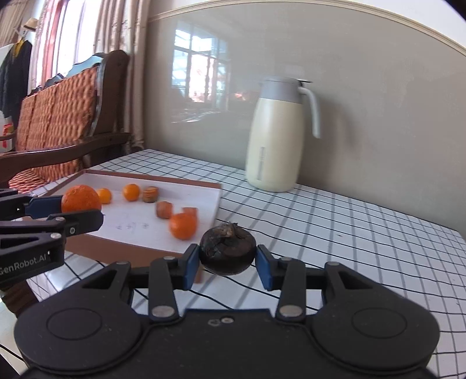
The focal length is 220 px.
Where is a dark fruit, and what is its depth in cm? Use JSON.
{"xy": [227, 252], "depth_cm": 13.3}
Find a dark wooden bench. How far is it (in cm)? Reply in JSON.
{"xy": [67, 116], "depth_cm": 71.3}
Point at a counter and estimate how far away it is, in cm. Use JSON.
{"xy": [334, 221], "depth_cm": 42.0}
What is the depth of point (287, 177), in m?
0.51
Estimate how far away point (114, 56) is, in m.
0.61
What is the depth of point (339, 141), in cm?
53.3
